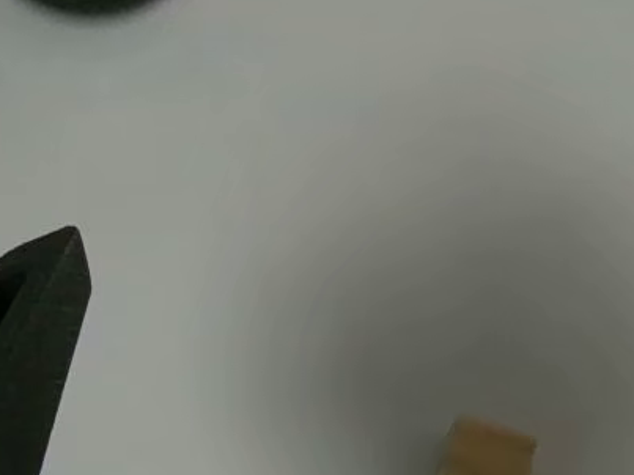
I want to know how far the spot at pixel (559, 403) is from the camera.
33.1 cm
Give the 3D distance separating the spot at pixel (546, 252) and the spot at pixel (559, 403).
5.5 cm
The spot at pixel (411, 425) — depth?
32.7 cm
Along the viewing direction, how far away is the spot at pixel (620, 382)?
33.5 cm
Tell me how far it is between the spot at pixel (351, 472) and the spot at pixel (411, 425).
2.5 cm
